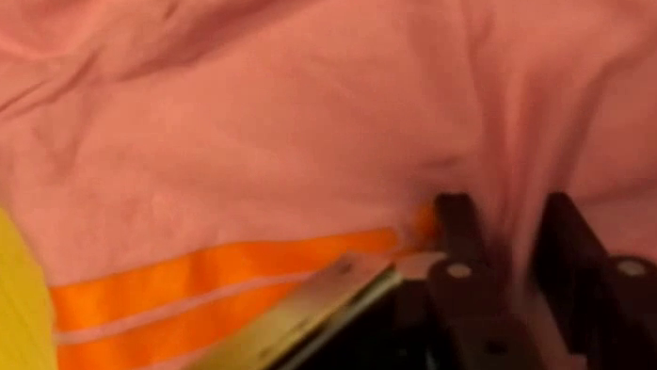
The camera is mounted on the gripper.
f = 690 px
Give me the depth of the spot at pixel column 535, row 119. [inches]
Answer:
6.4
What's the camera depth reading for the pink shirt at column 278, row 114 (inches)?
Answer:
7.3
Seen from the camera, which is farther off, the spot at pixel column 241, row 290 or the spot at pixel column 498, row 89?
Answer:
spot at pixel column 241, row 290
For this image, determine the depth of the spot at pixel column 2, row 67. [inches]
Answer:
8.3
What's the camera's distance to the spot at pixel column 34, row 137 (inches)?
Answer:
8.1
